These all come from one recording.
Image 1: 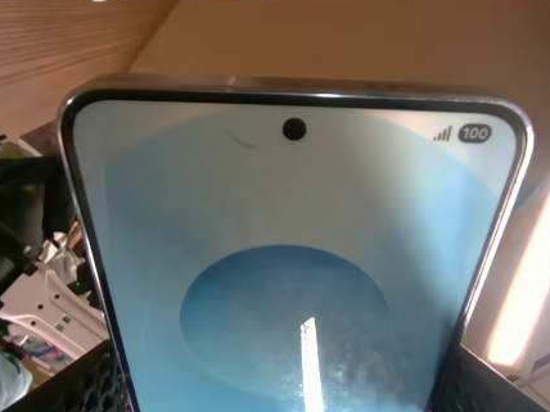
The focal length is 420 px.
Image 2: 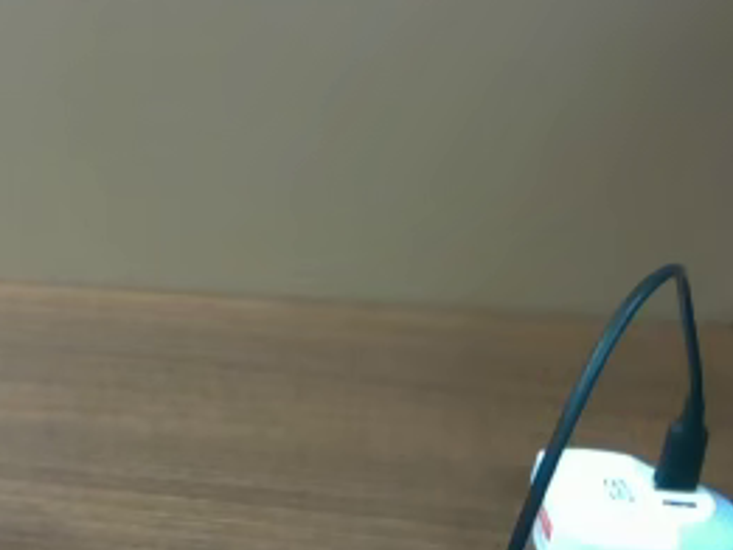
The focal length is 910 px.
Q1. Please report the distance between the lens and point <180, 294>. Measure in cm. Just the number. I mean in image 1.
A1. 8.0

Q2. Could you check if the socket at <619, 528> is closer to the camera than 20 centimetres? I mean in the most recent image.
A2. No.

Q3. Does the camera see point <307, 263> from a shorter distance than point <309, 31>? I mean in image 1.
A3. Yes.

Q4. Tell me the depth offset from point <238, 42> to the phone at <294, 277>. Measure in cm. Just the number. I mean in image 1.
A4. -74.0

